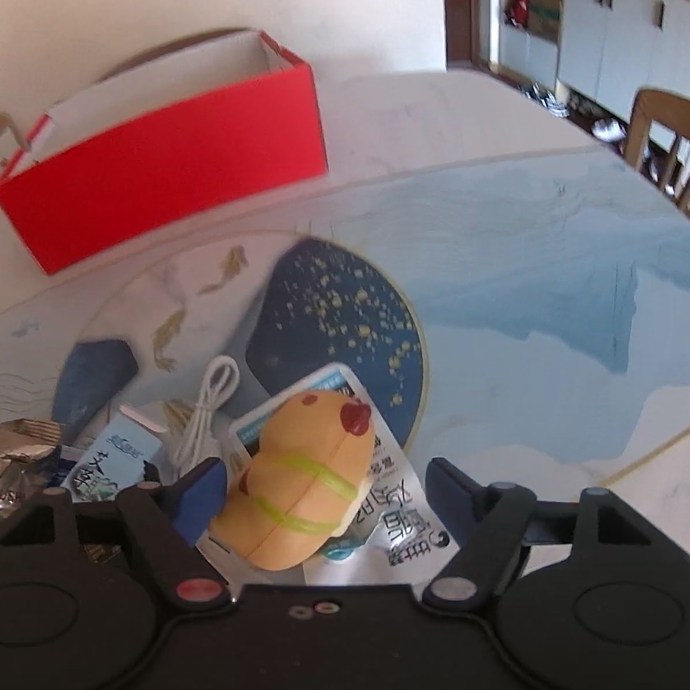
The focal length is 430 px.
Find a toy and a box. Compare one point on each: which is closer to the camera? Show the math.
Toy: at (297, 490), depth ~ 14.4 cm
Box: at (216, 122), depth ~ 28.4 cm
Depths: 14.4 < 28.4
Answer: toy
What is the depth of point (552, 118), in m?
0.404
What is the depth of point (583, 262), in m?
0.267
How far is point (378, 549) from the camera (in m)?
0.167
